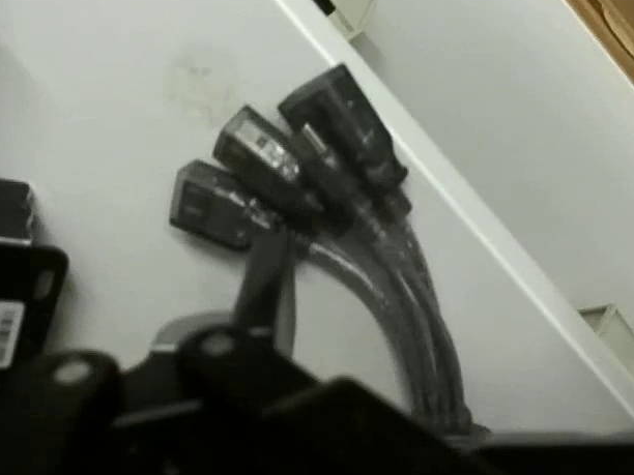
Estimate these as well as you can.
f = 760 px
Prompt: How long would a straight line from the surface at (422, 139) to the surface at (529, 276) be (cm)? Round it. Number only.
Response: 5

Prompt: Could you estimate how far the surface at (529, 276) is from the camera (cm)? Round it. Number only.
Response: 21

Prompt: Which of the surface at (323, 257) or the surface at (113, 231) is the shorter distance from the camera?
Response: surface at (323, 257)

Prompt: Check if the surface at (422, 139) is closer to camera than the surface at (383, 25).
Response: yep

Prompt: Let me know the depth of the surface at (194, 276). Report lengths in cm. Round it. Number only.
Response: 25

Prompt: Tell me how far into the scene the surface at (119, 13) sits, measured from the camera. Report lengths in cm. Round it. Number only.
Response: 23

